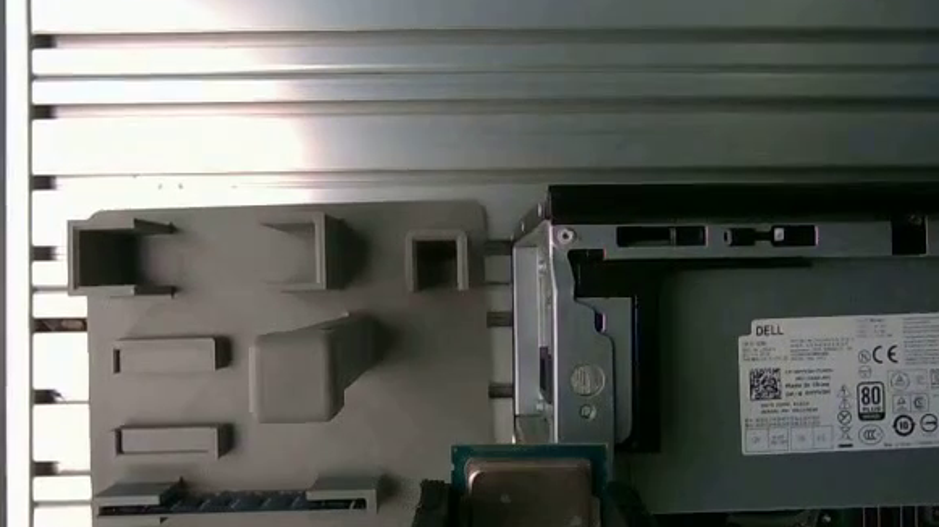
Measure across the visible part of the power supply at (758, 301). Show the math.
Physical span ≈ 10.1 cm
Edges: (758, 185), (758, 508)
Apparent span = 508 - 185 = 323 px
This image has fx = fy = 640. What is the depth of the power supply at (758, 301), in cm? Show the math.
Distance = focal length * physical span / apparent span = 640 * 10.1 / 323 = 20.0 cm
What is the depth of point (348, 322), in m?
0.293
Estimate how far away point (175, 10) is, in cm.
35.8
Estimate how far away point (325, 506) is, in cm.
32.7
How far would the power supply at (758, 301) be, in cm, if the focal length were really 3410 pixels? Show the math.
Distance = focal length * physical span / apparent span = 3410 * 10.1 / 323 = 106.6 cm
